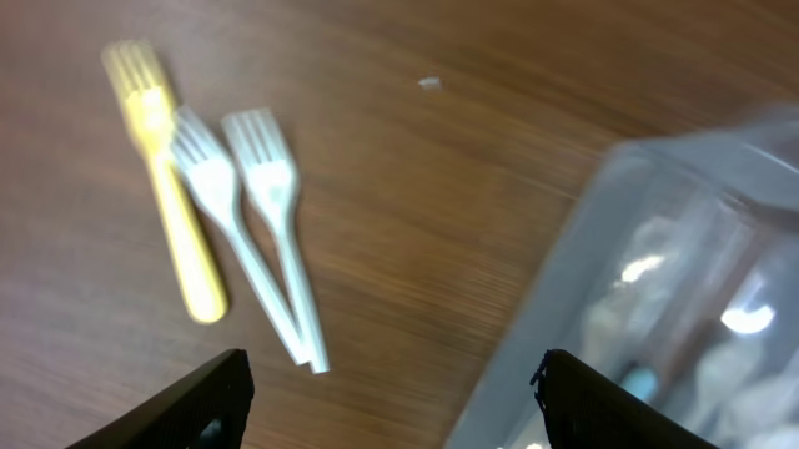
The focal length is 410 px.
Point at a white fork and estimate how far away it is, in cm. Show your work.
Pixel: (204, 161)
Endpoints: (179, 111), (304, 361)
Size in the image = √((304 - 179)² + (361 - 111)²) = 280 px
Actual size ≈ 17.1 cm
Distance from the camera = focal length × actual size / size in the image = 410 × 17.1 / 280 = 25.0 cm
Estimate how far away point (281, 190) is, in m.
0.242
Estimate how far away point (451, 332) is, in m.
0.269
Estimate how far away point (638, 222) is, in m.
0.262
